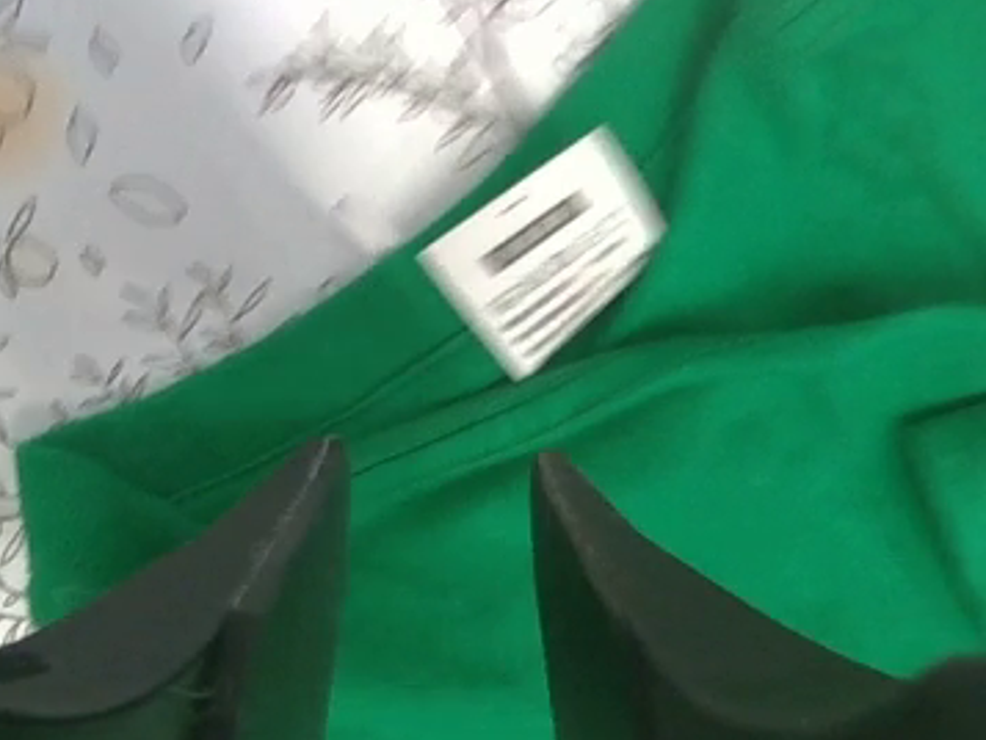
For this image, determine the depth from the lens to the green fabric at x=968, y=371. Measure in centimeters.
18.7 cm

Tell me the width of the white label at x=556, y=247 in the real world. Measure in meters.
0.023 m

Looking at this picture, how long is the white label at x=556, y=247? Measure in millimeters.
34 mm

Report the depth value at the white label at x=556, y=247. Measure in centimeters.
16.8 cm

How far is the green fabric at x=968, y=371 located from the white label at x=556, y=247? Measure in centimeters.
7.9 cm

